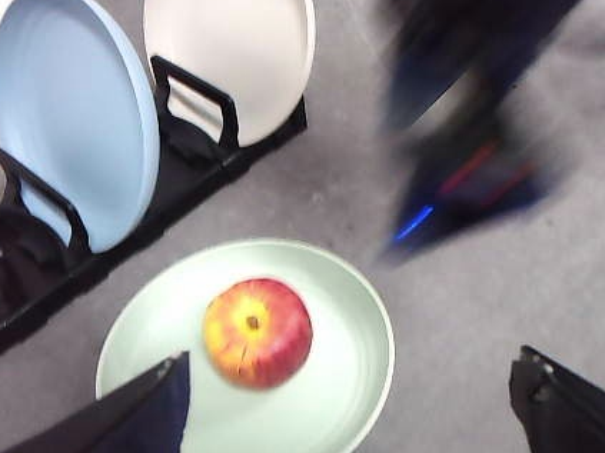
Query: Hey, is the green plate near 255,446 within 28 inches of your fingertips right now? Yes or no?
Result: Yes
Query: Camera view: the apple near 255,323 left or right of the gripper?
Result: Left
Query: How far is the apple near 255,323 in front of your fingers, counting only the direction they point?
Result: Roughly 26.8 centimetres
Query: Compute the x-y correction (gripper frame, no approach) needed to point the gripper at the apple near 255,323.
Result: 6.4 centimetres to the left / 12.6 centimetres down
